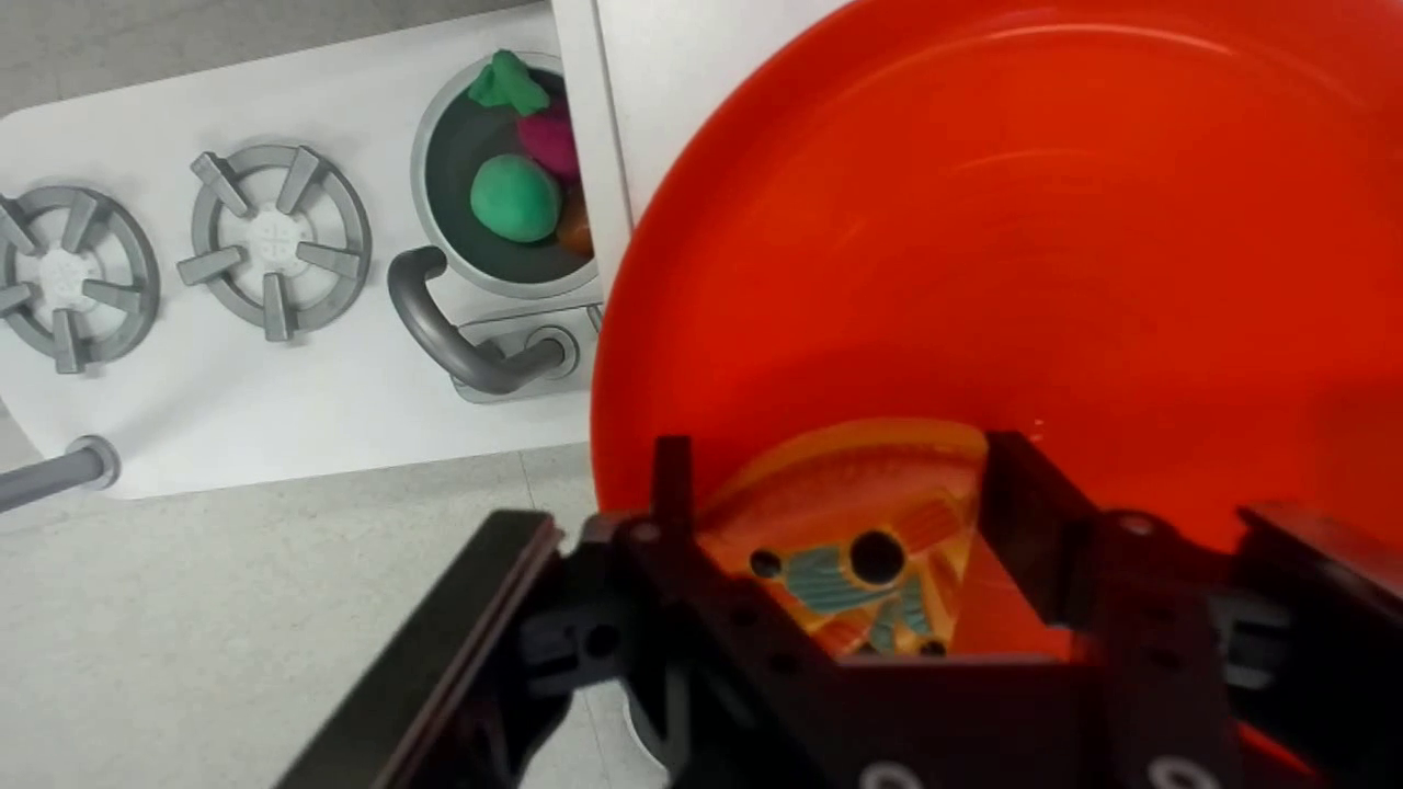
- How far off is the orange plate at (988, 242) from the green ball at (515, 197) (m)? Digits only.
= 0.464
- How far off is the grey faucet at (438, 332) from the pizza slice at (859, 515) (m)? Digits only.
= 0.306
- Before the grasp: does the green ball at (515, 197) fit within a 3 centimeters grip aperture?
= no
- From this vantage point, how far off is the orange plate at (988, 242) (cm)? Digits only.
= 16.6
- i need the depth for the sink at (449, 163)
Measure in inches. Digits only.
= 22.6
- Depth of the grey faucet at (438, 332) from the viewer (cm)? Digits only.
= 41.7
